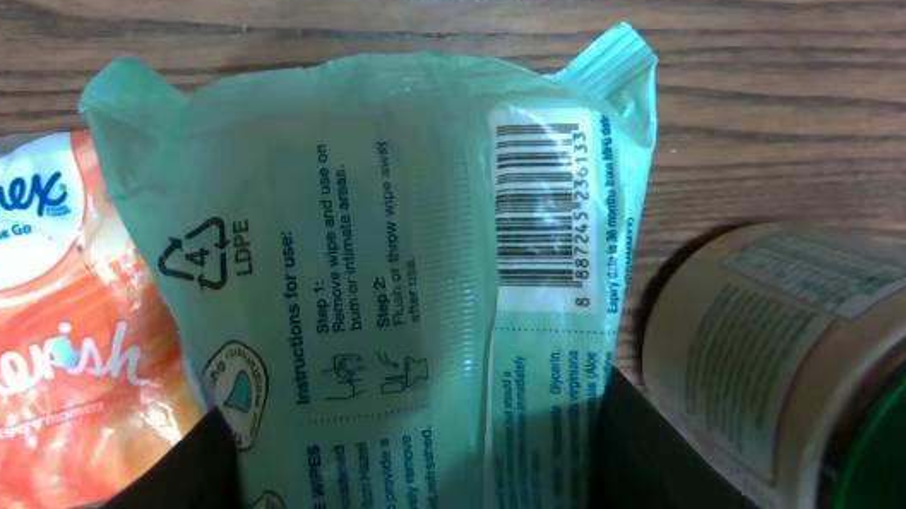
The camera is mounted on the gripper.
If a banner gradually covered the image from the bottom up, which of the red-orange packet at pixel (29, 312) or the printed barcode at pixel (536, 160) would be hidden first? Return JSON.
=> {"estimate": "the red-orange packet"}
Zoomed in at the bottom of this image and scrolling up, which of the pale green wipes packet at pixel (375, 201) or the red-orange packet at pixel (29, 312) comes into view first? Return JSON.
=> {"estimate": "the red-orange packet"}
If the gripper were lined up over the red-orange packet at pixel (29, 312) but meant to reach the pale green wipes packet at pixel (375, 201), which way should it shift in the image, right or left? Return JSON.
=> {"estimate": "right"}
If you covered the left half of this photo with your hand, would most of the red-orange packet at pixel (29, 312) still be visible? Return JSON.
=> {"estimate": "no"}
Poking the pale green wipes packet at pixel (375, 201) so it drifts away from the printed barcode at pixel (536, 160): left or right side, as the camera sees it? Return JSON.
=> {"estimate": "right"}
